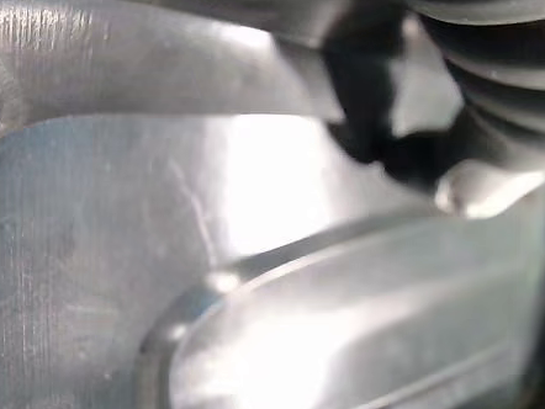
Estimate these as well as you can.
What's the 3D distance the surface at (x=143, y=274) to the surface at (x=345, y=288)? Answer: 58 mm
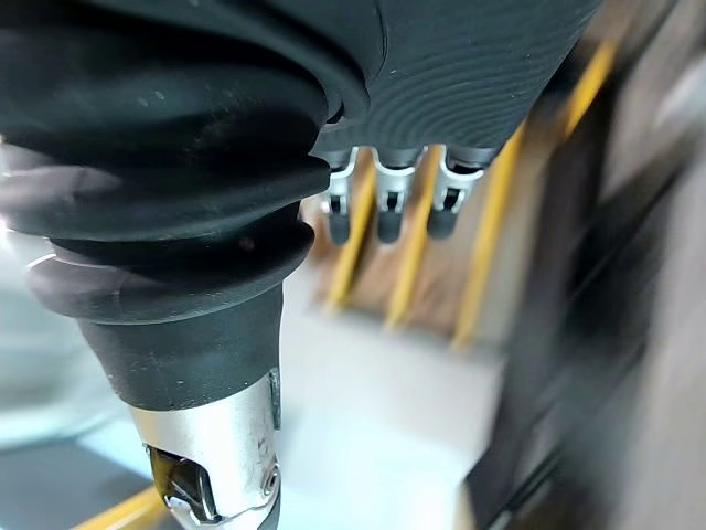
What's the 3D distance the surface at (x=267, y=416) to the surface at (x=530, y=69)? Answer: 102 mm
